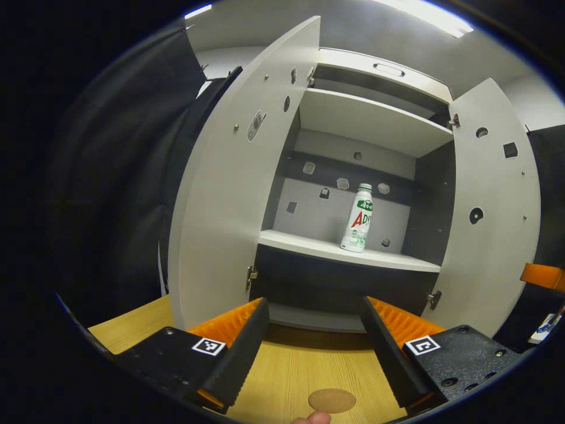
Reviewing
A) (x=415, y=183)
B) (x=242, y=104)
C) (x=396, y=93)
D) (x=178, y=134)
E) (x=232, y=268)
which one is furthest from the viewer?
(x=178, y=134)

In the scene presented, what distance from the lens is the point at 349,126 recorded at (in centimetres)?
54.4

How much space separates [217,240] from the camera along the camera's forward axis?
0.673 feet

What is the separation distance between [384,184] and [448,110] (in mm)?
420

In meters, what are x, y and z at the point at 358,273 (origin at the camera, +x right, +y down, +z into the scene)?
(0.277, 0.265, 0.631)

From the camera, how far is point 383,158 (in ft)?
2.02

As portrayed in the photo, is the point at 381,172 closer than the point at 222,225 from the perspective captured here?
No

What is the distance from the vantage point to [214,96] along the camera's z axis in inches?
36.41

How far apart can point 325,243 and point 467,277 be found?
0.42 metres

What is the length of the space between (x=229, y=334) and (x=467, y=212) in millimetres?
502

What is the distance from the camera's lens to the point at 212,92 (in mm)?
926

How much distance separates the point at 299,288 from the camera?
63.0 cm

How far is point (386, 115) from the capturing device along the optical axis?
1.336 ft

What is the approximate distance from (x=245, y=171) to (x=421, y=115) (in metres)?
0.71

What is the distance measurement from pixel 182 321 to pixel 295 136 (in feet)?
2.14

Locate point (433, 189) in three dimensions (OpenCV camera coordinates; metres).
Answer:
(0.476, -0.087, 0.456)

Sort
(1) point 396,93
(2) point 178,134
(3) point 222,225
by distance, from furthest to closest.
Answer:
1. (2) point 178,134
2. (1) point 396,93
3. (3) point 222,225

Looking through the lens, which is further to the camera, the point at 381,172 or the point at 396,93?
the point at 381,172

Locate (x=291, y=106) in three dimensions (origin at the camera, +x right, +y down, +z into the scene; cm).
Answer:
(0.7, -24.8, 33.7)

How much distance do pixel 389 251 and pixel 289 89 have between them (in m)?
0.68

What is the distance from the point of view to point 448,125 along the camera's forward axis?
34.6 centimetres

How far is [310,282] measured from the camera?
652 millimetres

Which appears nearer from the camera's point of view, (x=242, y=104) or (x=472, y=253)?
(x=242, y=104)
